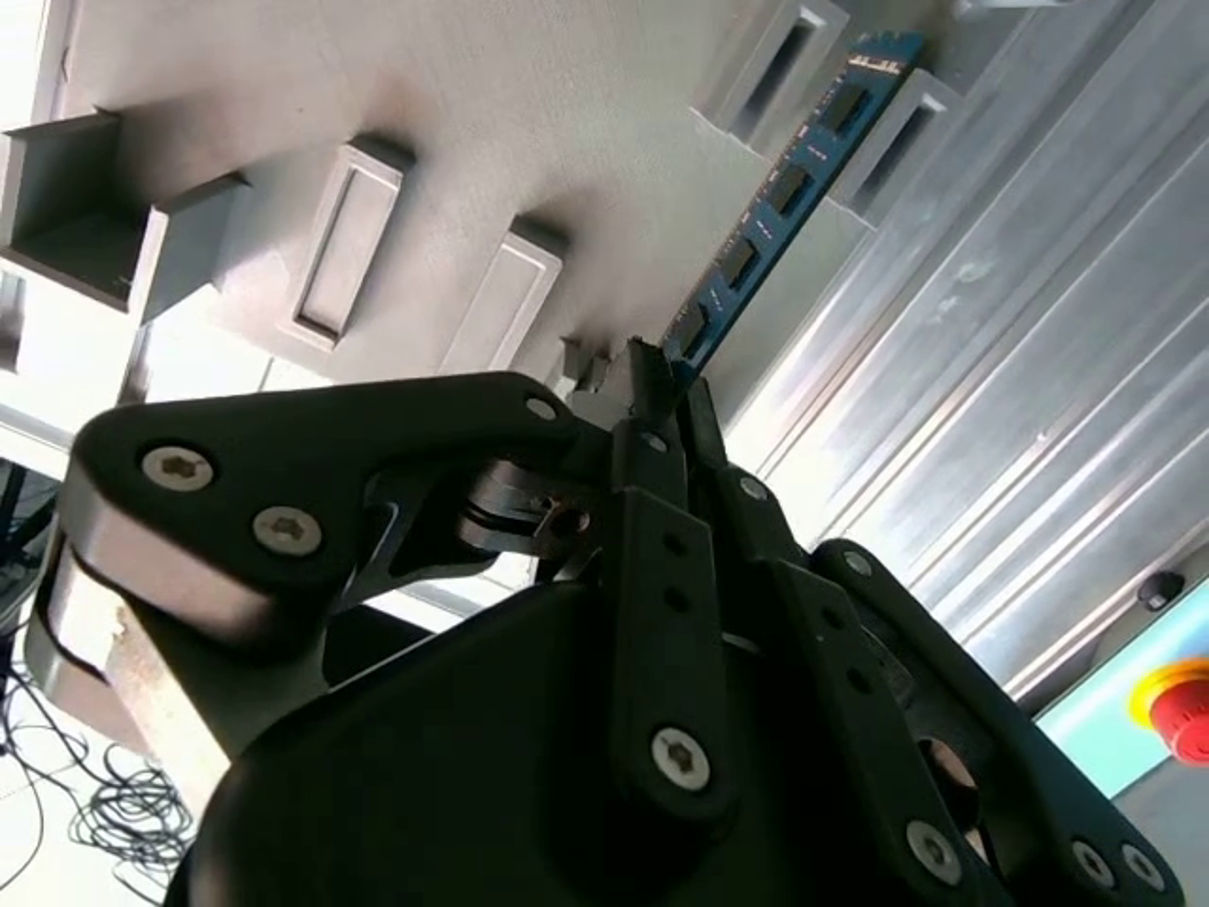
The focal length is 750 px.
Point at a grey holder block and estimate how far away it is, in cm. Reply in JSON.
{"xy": [363, 189], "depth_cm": 19.8}
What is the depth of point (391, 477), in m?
0.094
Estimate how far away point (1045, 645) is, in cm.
30.4
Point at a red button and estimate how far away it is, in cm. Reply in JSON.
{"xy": [1177, 717], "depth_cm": 25.8}
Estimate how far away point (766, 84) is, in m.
0.182
